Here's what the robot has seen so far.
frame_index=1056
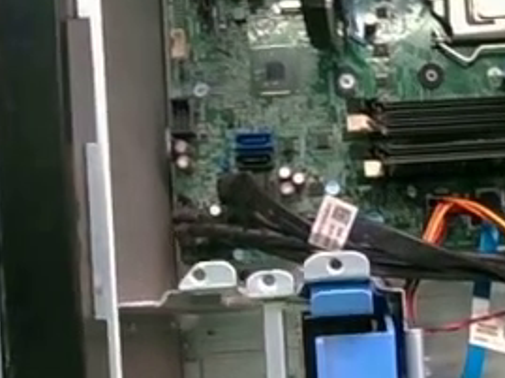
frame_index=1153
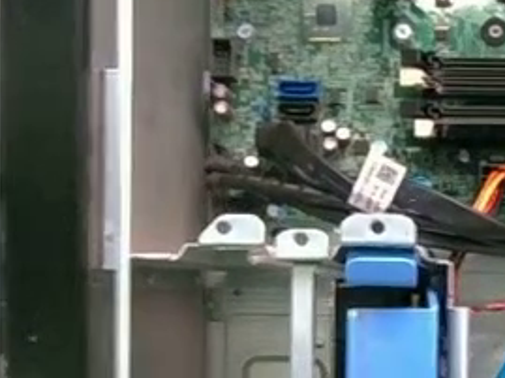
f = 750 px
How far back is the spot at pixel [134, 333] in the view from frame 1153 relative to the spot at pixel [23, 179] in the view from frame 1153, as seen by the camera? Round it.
0.08 m
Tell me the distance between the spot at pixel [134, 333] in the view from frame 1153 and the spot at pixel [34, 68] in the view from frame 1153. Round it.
0.10 m
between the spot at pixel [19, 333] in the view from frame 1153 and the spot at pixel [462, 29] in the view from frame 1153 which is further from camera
the spot at pixel [462, 29] in the view from frame 1153
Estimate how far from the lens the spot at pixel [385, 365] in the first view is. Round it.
0.19 m
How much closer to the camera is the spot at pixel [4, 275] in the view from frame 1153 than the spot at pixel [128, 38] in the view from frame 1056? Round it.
0.14 m
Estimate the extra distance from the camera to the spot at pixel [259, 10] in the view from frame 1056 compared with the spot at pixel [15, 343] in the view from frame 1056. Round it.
0.17 m
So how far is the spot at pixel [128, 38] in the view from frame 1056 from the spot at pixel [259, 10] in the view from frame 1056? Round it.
0.07 m
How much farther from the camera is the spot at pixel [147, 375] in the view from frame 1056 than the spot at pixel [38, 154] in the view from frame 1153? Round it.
0.13 m
